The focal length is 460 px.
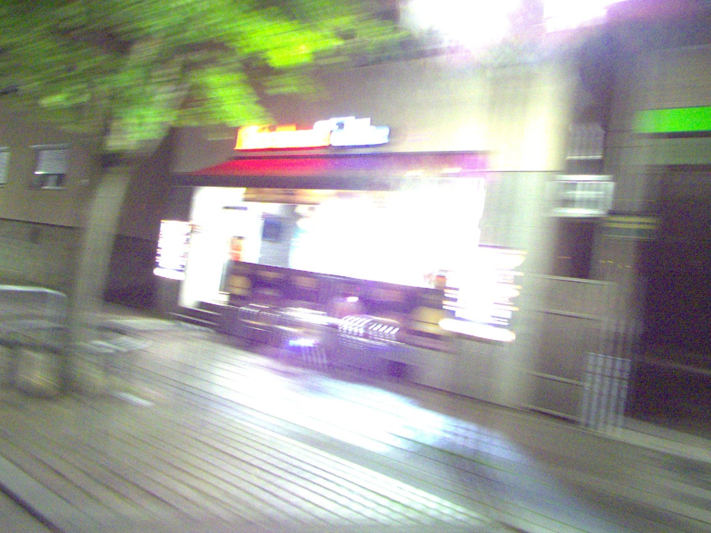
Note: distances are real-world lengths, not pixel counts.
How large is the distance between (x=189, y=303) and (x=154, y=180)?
5.71 metres

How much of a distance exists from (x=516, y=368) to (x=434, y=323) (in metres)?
1.39

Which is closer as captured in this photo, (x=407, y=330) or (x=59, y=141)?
(x=407, y=330)

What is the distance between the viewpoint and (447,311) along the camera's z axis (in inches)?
275

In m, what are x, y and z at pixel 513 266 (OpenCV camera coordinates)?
(2.25, 0.00, 6.45)

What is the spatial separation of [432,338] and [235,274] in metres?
4.49

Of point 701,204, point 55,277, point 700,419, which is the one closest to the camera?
point 701,204

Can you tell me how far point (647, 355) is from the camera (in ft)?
60.6

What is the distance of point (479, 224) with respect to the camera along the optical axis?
6.78 meters

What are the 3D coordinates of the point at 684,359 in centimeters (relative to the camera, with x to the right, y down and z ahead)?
(1405, 382, 1910)

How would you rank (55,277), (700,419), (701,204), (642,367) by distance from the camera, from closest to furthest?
(701,204)
(700,419)
(55,277)
(642,367)

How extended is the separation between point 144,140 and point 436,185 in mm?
3215

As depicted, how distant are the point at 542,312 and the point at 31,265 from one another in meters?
14.6

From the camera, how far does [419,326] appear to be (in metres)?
7.21

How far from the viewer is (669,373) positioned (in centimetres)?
1353

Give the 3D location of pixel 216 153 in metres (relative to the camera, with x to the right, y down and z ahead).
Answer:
(-3.01, -2.36, 10.06)

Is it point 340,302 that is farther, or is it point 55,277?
point 55,277

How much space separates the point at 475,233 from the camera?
680 cm

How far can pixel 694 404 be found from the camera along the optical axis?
8720 millimetres

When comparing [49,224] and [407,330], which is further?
[49,224]

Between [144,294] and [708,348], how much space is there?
29319 millimetres

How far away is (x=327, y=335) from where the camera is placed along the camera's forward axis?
7670mm

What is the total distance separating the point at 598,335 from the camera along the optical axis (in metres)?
6.52
